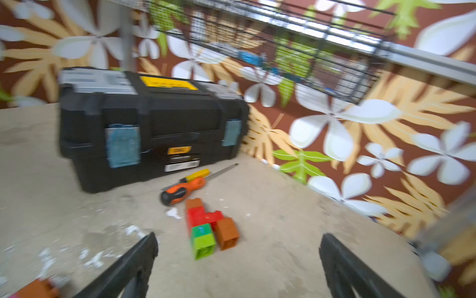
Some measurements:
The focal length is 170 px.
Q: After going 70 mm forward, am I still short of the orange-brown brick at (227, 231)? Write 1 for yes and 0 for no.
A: 1
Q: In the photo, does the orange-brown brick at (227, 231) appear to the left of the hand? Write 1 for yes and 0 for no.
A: 1
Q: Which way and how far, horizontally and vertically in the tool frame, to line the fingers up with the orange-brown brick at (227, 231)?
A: left: 19 mm / down: 173 mm
